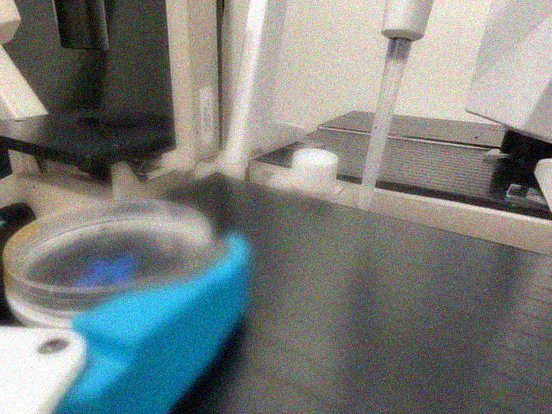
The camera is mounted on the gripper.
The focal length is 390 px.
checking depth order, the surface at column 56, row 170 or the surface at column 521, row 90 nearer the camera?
The surface at column 521, row 90
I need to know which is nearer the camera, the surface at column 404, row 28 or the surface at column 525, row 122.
The surface at column 404, row 28
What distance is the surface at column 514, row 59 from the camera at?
Approx. 17.2 in
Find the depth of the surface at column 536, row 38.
Approx. 15.5 in
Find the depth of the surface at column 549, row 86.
Approx. 14.1 in
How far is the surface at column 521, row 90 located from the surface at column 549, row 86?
Approx. 2.0 in
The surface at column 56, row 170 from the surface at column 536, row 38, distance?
Approx. 21.7 in
